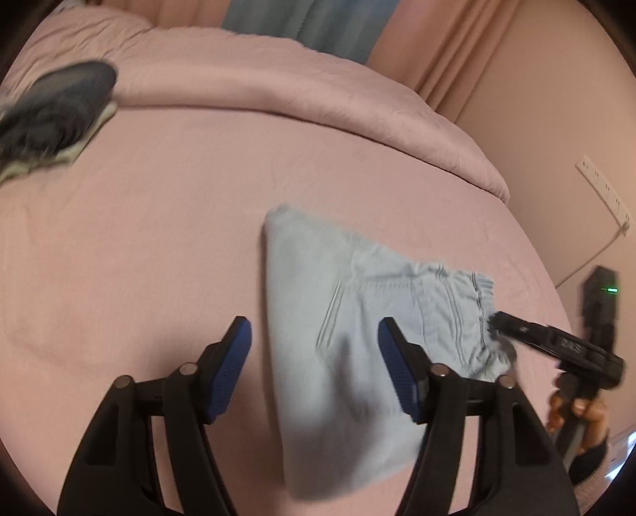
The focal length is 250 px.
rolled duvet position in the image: (318, 91)
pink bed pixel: (158, 222)
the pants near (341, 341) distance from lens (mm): 154
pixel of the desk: Desk not found.
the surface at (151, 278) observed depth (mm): 158
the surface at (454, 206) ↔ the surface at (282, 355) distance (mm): 467
